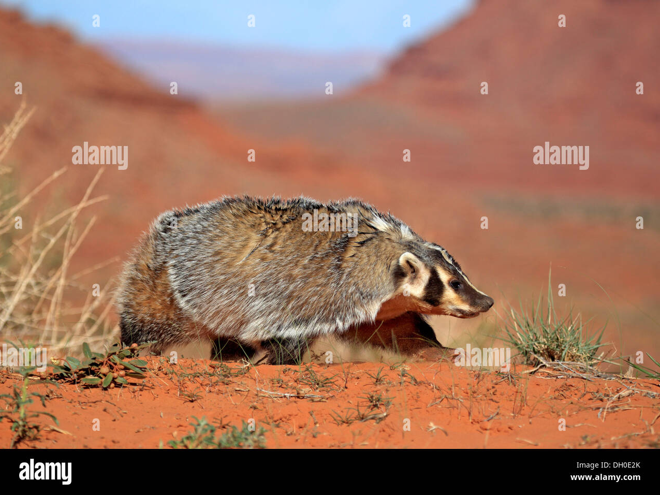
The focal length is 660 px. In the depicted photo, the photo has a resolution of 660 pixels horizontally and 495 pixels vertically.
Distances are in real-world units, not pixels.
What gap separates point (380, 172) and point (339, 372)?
23015mm

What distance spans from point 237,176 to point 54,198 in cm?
1259

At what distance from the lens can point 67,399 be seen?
3634 mm

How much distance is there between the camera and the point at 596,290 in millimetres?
14713

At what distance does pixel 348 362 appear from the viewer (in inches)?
178

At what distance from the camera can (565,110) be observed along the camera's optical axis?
38.4 metres

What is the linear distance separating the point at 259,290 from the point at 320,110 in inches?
1431

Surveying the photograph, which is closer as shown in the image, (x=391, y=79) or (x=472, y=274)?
(x=472, y=274)

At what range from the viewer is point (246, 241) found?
5097 millimetres

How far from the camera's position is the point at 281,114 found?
40217mm

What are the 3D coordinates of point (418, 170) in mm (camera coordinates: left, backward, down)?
(-3884, -29017, -3417)

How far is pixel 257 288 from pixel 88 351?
1378 mm

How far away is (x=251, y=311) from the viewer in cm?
490

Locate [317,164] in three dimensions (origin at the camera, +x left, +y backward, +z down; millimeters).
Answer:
(480, -24359, -3079)

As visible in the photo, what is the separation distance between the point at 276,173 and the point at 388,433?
2024 cm

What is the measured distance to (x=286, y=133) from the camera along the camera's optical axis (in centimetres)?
3569

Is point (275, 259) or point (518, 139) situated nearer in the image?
point (275, 259)

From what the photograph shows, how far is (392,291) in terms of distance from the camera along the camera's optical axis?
482cm

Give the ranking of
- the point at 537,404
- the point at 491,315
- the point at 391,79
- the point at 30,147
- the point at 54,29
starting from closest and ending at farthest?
1. the point at 537,404
2. the point at 491,315
3. the point at 30,147
4. the point at 54,29
5. the point at 391,79

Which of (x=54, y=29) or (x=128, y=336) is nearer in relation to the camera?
(x=128, y=336)

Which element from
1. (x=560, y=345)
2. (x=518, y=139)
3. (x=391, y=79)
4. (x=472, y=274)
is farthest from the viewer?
(x=391, y=79)

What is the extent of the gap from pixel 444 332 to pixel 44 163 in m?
15.4
